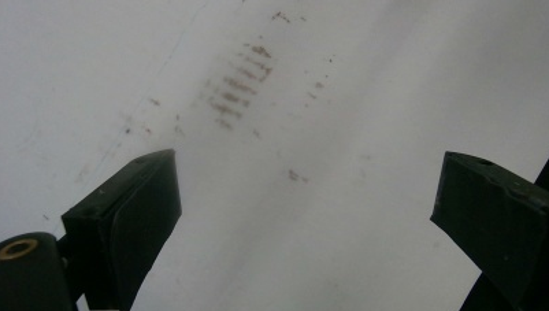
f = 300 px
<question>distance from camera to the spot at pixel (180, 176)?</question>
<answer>236 mm</answer>
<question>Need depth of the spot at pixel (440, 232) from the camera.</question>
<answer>229 mm</answer>
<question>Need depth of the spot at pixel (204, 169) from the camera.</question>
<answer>236 mm</answer>
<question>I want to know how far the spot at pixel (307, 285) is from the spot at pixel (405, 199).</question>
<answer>102 mm</answer>
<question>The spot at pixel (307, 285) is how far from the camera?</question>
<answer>228 mm</answer>
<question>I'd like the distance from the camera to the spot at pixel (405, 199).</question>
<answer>231 mm</answer>
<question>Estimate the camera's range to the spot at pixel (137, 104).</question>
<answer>241 mm</answer>
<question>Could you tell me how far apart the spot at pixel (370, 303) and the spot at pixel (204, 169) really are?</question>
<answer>164 mm</answer>
